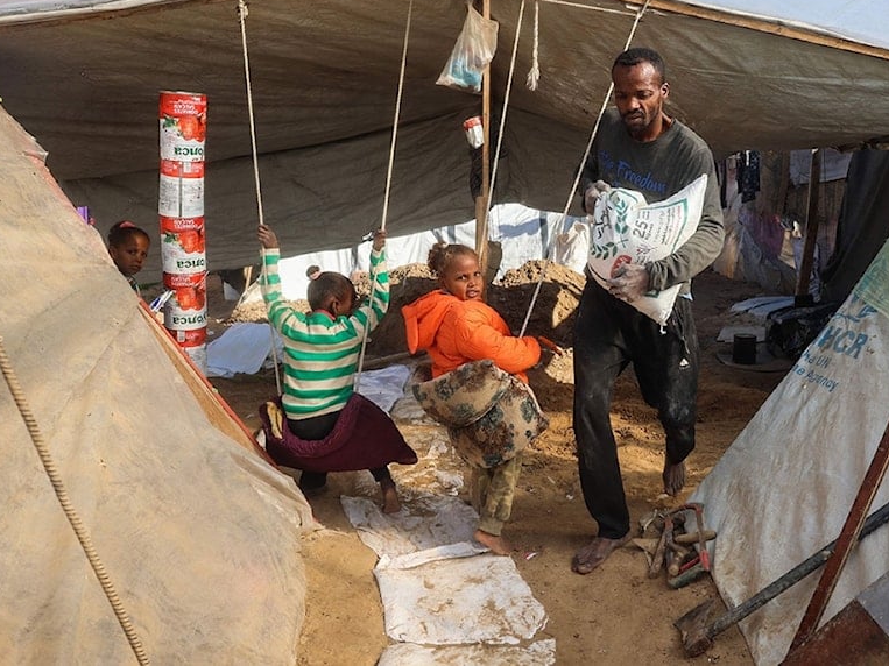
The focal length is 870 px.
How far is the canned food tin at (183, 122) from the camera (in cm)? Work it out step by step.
Edge pixels: (183, 92), (183, 162)
True size ≈ 26.3 cm
Size in pixels = 162 − 92 = 70 px
Depth = focal length × true size ÷ size in pixels = 870 × 26.3 ÷ 70 = 326.9 cm
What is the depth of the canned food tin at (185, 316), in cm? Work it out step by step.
Edge pixels: (164, 314), (207, 314)
True size ≈ 17.0 cm
Size in pixels = 207 − 164 = 43 px
Depth = focal length × true size ÷ size in pixels = 870 × 17.0 ÷ 43 = 344.0 cm
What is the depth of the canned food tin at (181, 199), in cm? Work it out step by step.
Edge pixels: (158, 196), (204, 196)
True size ≈ 17.5 cm
Size in pixels = 204 − 158 = 46 px
Depth = focal length × true size ÷ size in pixels = 870 × 17.5 ÷ 46 = 331.0 cm
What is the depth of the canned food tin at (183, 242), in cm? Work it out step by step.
Edge pixels: (183, 217), (183, 274)
True size ≈ 22.2 cm
Size in pixels = 274 − 217 = 57 px
Depth = focal length × true size ÷ size in pixels = 870 × 22.2 ÷ 57 = 338.8 cm
